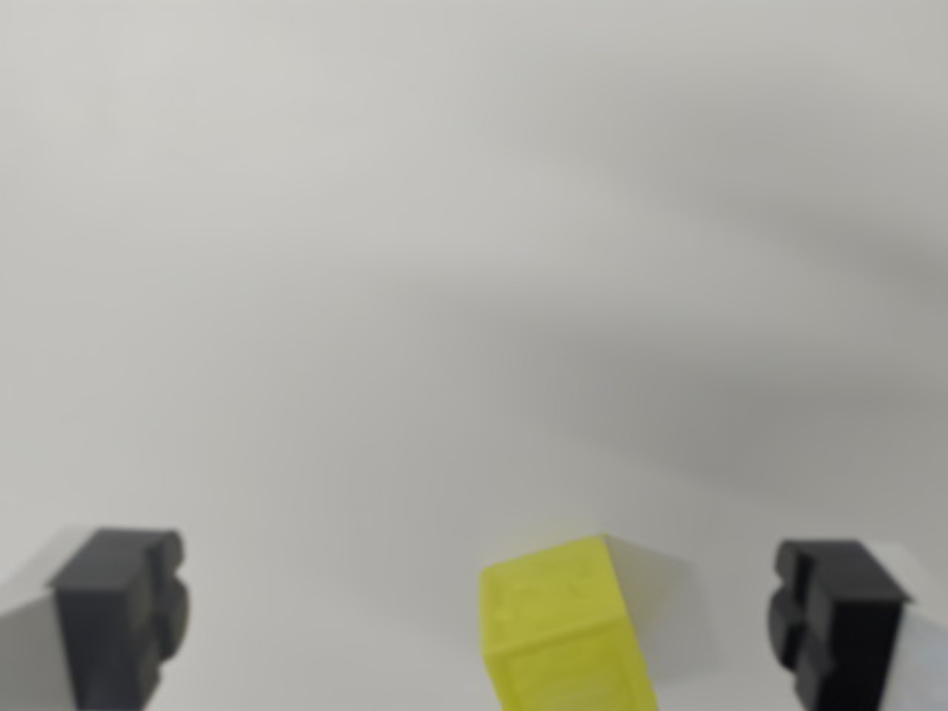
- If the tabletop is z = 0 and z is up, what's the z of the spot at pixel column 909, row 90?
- 0.0 centimeters.
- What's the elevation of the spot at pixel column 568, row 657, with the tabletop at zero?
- 5.5 centimeters.
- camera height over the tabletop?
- 27.9 centimeters.
